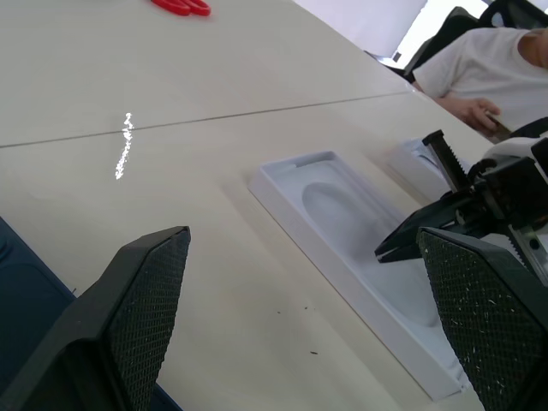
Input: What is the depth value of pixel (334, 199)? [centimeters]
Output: 29
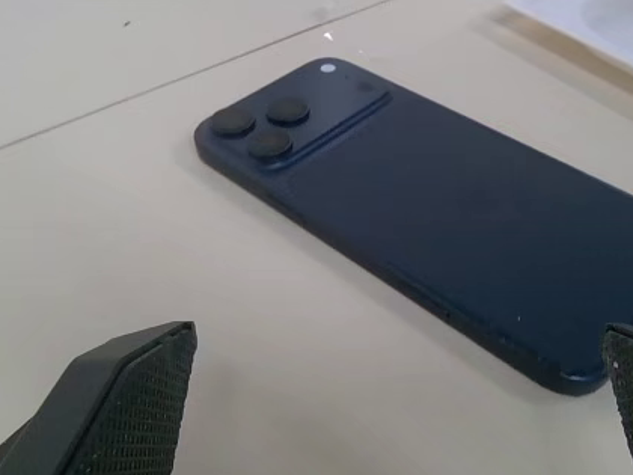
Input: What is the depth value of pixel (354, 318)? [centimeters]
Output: 16
